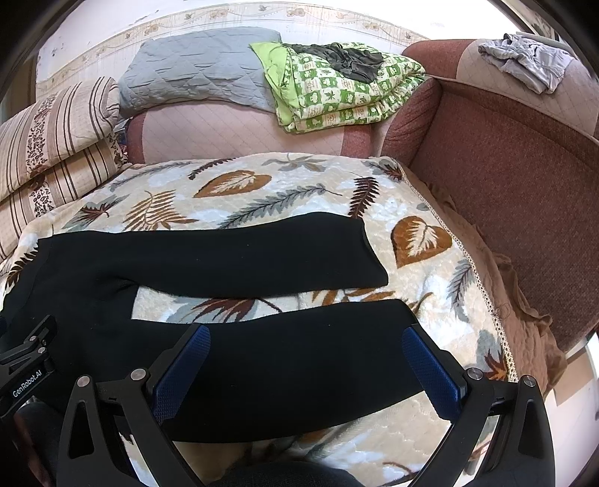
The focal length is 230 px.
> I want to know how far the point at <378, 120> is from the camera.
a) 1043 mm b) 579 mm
b) 579 mm
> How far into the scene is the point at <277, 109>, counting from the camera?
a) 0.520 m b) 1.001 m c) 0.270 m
a) 0.520 m
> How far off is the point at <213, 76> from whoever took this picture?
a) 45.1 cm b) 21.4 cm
a) 45.1 cm
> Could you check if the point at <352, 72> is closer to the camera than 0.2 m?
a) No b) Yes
a) No
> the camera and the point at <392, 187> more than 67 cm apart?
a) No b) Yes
a) No
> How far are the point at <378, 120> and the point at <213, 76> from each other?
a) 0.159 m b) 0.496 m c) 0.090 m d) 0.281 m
b) 0.496 m
